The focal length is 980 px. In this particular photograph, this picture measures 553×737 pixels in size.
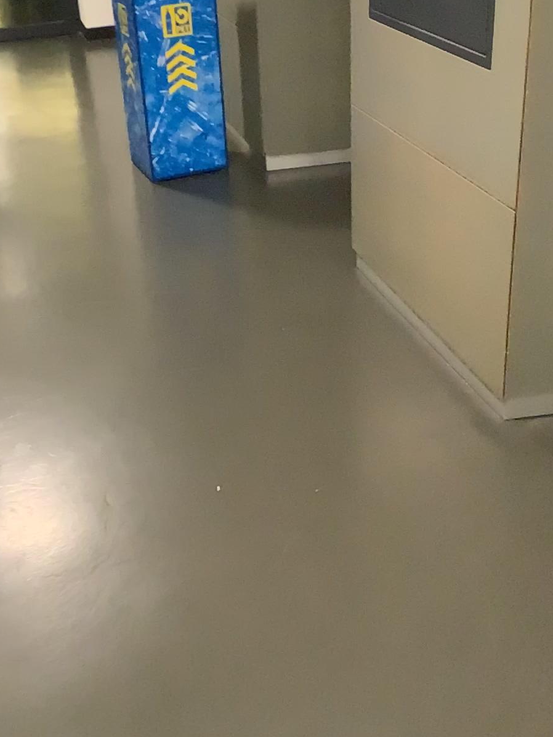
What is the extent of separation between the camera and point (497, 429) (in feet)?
8.23

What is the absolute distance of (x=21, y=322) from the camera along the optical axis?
3.13 metres

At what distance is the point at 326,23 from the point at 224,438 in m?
2.17

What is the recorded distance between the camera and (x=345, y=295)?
321 centimetres

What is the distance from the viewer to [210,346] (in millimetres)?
2948

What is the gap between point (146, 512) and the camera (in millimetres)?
2284

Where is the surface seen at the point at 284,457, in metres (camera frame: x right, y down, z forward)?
(0.02, 0.22, 2.45)

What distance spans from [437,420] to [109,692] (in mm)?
1120

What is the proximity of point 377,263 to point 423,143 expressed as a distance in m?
0.64

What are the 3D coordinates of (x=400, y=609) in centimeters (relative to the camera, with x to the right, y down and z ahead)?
(24, 47, 199)

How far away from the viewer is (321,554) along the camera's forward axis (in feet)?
7.00

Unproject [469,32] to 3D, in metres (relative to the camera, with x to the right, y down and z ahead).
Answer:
(0.46, -0.79, 2.28)

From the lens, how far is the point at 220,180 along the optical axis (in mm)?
4268

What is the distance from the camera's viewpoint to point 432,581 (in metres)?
2.05

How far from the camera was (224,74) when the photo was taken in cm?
447

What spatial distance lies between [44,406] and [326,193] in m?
1.84

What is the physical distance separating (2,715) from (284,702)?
51cm
